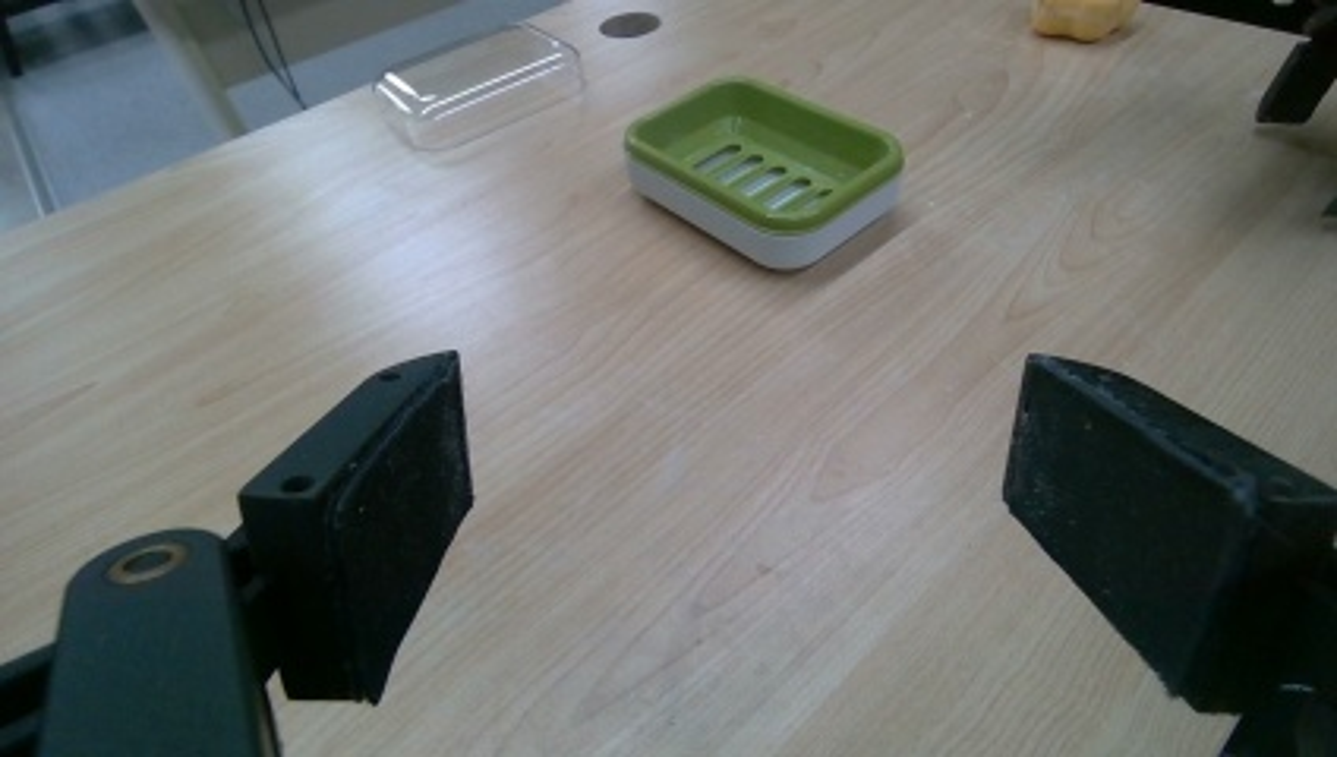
Is the breadth of the green soap dish smaller than 20 cm? (yes/no)
Yes

What depth does the camera see the green soap dish at?
37.8 cm

